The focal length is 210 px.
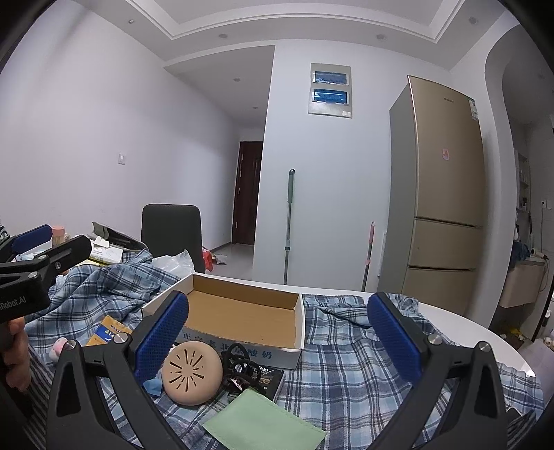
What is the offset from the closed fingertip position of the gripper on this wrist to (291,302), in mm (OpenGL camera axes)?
(30, -110, -290)

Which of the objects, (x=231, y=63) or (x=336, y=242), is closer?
(x=336, y=242)

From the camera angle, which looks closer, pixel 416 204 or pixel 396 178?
pixel 416 204

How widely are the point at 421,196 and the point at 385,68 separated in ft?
4.136

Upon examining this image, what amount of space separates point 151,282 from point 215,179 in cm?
334.2

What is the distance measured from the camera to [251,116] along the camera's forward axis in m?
3.440

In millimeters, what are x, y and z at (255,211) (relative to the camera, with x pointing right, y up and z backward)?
(-418, 405, -4308)

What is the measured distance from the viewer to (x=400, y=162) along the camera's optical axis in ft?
3.682

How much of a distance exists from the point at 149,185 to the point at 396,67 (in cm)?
265.0

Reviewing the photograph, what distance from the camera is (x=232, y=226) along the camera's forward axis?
4460 millimetres

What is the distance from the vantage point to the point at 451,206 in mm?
822

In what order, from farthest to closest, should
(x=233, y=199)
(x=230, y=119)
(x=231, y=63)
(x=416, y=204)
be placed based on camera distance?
(x=233, y=199)
(x=230, y=119)
(x=231, y=63)
(x=416, y=204)

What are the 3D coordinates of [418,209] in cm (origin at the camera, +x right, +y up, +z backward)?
(70.4, 10.5, -88.1)

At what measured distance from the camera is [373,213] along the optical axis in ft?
4.560

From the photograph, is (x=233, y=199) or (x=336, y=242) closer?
(x=336, y=242)

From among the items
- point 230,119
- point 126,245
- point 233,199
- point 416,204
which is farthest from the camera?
point 233,199

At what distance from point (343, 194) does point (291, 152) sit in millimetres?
481

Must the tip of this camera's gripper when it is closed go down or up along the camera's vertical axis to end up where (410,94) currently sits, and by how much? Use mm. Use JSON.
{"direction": "up", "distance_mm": 795}

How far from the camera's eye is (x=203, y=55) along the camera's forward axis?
4.936 feet

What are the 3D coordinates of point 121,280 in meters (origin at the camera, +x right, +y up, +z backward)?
(-0.314, -0.100, -0.342)

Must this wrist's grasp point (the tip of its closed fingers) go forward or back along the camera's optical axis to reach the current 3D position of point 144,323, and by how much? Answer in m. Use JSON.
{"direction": "back", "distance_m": 0.057}

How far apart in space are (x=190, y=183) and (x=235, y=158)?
167.8cm

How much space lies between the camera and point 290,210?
58.58 inches

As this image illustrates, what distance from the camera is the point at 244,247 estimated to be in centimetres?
426.9

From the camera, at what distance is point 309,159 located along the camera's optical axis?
56.83 inches

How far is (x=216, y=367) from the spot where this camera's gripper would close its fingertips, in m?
0.140

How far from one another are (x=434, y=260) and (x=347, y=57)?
167.6 cm
